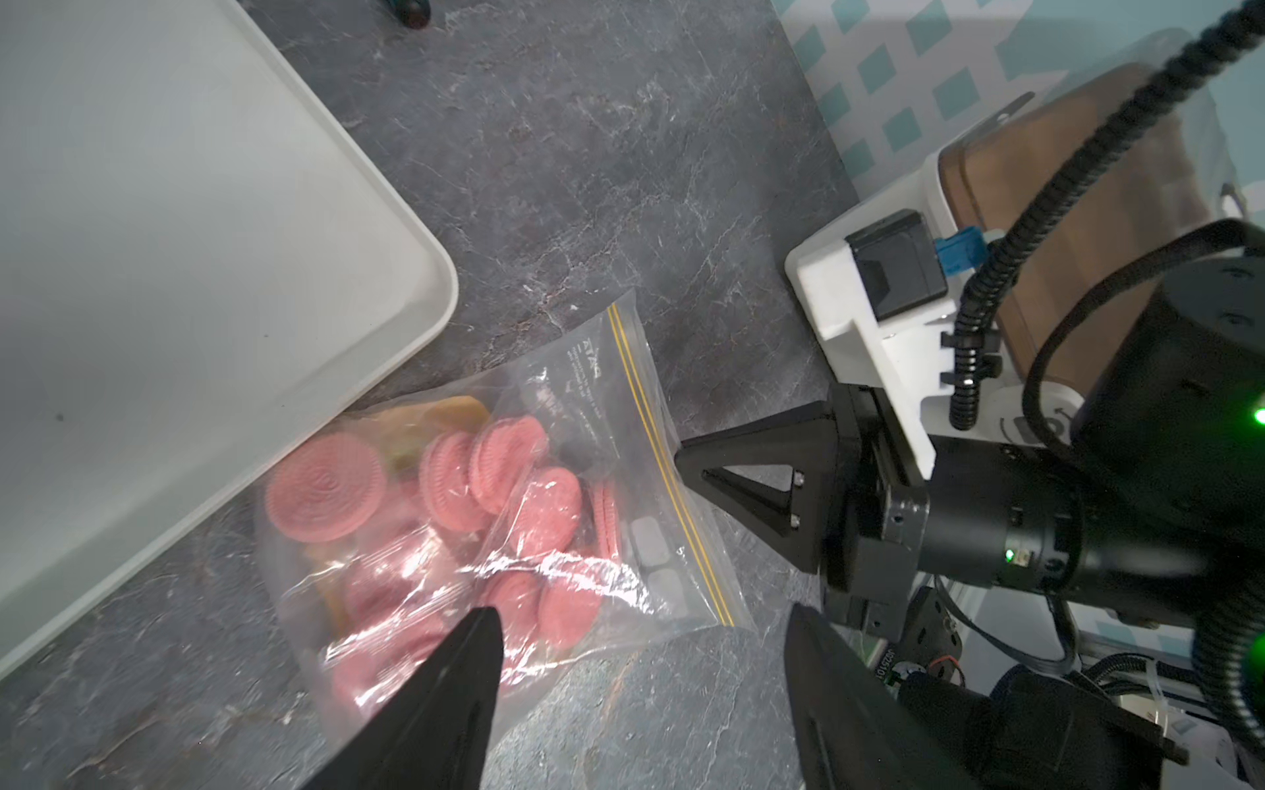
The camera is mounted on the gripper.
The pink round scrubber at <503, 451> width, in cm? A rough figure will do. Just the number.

3

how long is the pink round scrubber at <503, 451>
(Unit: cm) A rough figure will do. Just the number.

4

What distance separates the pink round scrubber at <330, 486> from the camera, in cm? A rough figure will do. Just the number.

19

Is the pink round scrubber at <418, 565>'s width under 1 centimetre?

no

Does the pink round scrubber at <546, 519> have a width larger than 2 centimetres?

yes

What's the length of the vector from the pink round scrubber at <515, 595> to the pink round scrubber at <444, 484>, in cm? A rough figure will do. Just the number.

6

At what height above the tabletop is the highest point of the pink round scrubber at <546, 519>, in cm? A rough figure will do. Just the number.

3

